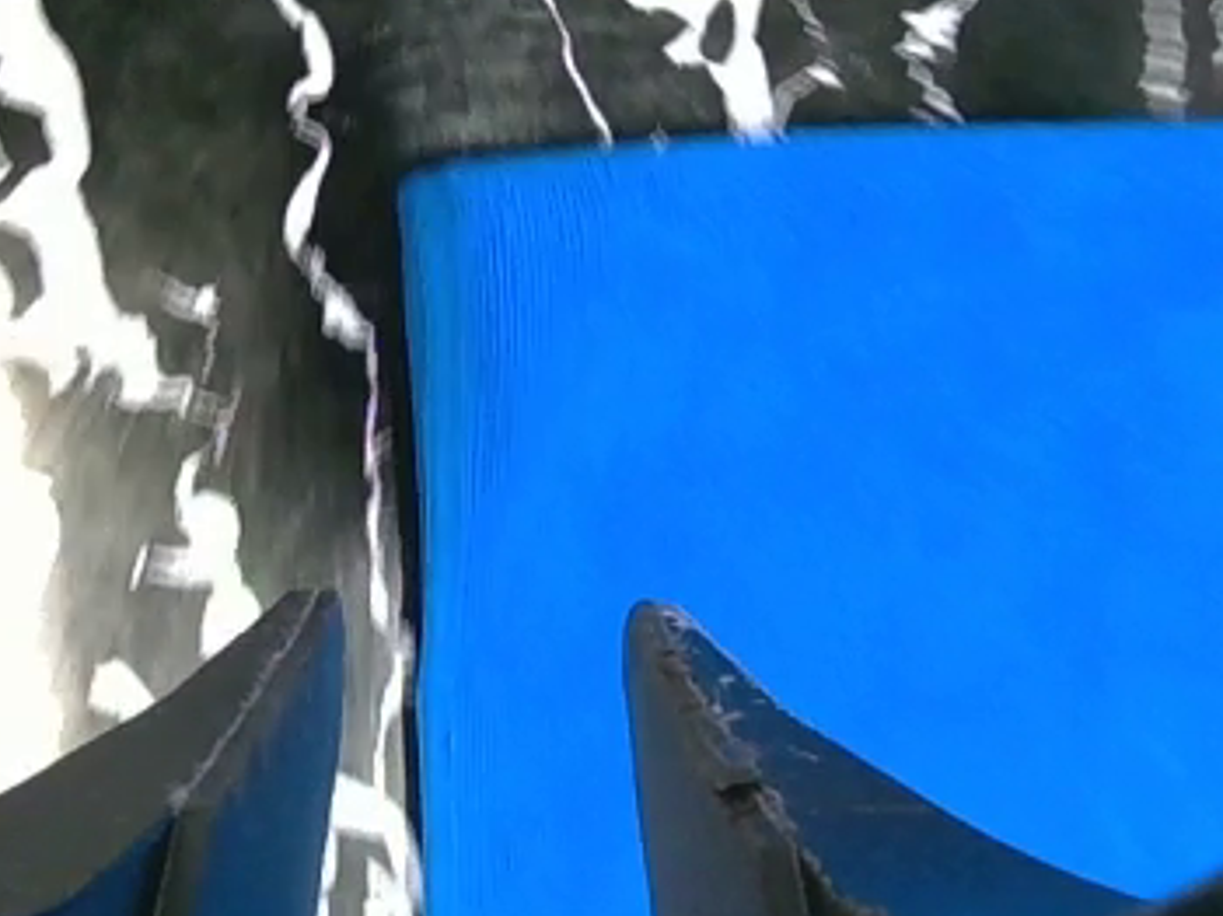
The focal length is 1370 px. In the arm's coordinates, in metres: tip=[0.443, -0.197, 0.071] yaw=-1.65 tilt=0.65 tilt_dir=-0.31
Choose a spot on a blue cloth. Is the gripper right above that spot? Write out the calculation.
Blue cloth: pixel (1137, 477)
Going straight down, the gripper lands at: (419, 496)
Gap right in the picture: about 0.118 m
Gap up in the picture: about 0.000 m
Picture right, in the arm's axes = (cos(yaw), sin(yaw)) = (cos(-1.65), sin(-1.65)) = (-0.079, -0.997)
Picture up, in the arm's axes = (-sin(yaw), cos(yaw)) = (0.997, -0.079)
Move = gap right * picture right + gap up * picture up = 0.118 * (-0.079, -0.997) + 0.000 * (0.997, -0.079) = (-0.009, -0.118) m
New position = tip + move = (0.443, -0.197) + (-0.009, -0.118) = (0.434, -0.315) m
Distance to move = sqrt((-0.009)^2 + (-0.118)^2) = 0.118 m
Lined up (within 0.02 m)? 0.118 >= 0.02, so no
